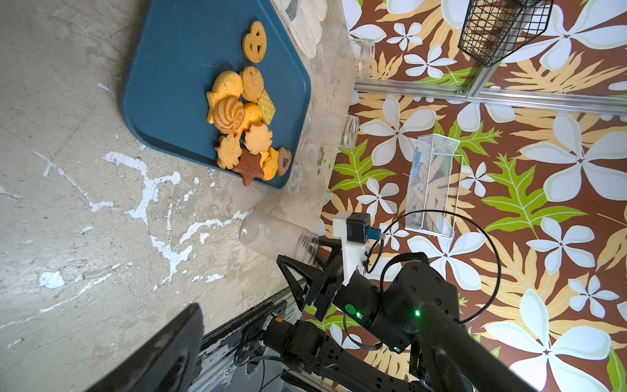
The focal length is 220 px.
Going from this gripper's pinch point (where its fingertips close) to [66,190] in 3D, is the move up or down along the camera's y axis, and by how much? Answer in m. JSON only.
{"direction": "up", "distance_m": 0.053}

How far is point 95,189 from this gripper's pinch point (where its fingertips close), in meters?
0.20

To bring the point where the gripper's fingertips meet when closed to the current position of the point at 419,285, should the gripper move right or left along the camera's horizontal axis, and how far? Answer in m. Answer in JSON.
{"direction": "right", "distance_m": 0.123}

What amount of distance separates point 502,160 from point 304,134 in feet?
2.10

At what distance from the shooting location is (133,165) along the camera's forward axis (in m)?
0.20

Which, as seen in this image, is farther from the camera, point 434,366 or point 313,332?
point 313,332

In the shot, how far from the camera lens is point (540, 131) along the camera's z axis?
2.193 feet

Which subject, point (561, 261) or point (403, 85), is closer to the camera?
point (561, 261)

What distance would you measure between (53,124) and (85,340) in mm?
177

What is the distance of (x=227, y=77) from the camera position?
249mm

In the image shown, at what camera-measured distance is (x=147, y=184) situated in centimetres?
21.5

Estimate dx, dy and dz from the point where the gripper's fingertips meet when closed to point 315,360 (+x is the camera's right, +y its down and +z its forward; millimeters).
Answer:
(7, 274, 362)

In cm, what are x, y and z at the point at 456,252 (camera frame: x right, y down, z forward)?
(45.5, 17.3, 68.8)

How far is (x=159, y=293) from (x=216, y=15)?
30.0 cm

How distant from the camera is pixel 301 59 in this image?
16.71 inches

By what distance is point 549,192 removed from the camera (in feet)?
2.09

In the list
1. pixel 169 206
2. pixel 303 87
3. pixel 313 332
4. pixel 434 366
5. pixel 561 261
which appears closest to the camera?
pixel 434 366

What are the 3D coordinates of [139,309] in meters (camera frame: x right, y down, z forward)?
(-0.188, 0.118, 0.239)

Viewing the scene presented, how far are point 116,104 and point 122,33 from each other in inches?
2.02

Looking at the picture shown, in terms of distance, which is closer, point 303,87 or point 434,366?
point 434,366

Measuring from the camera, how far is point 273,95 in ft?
1.19

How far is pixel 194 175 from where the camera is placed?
10.30 inches

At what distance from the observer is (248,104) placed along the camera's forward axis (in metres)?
0.30

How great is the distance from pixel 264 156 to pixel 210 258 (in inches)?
6.50

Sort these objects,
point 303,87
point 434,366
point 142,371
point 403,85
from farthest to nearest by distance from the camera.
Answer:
point 403,85 → point 303,87 → point 434,366 → point 142,371

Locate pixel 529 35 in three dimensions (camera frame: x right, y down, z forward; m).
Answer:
(0.482, -0.327, 0.483)

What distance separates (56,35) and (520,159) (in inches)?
38.05
